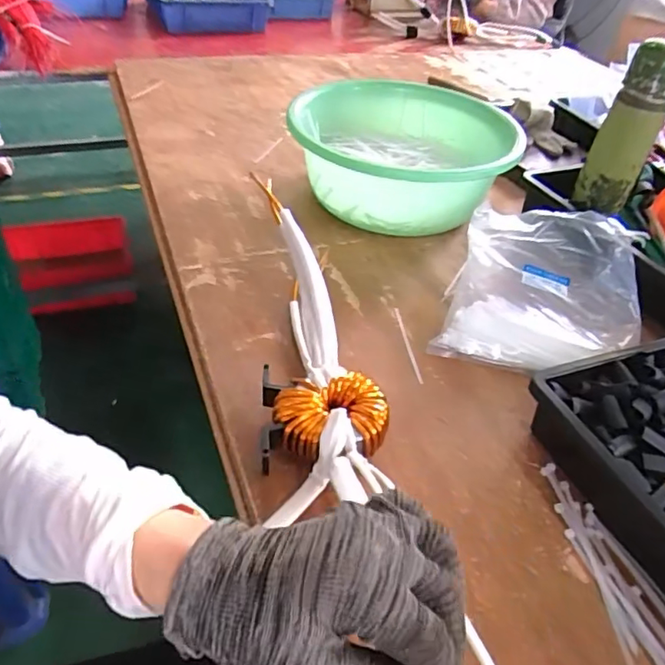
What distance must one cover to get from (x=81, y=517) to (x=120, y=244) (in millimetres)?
1723

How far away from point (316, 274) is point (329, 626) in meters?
0.36

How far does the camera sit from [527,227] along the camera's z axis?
679 millimetres

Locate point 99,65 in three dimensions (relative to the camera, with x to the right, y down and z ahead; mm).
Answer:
(-490, -562, 1194)

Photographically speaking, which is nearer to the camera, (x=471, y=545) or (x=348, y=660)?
(x=348, y=660)

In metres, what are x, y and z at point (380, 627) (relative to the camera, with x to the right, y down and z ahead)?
(0.019, 0.115, 0.221)

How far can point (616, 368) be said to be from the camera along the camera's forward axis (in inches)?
19.95

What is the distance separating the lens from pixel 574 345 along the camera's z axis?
57.0cm

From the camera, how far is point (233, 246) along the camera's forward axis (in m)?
0.71

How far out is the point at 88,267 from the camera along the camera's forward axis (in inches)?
70.31

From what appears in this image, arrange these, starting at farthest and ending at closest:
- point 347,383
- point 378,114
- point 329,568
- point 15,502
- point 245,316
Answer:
point 378,114, point 245,316, point 347,383, point 15,502, point 329,568

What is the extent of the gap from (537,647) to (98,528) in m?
0.30

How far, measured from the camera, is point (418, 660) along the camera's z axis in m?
0.22

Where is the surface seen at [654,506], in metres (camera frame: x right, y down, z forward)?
(0.229, 0.123, 0.400)

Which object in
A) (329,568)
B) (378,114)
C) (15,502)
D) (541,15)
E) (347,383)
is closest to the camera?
(329,568)

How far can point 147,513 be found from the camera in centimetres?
27.3

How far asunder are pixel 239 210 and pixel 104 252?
1.23m

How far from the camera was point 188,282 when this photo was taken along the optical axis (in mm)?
649

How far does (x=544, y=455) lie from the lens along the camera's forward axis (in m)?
0.50

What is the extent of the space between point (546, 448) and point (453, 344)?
0.470 ft

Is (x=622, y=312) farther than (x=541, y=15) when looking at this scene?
No

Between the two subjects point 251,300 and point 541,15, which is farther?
point 541,15

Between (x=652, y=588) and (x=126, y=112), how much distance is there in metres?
1.01
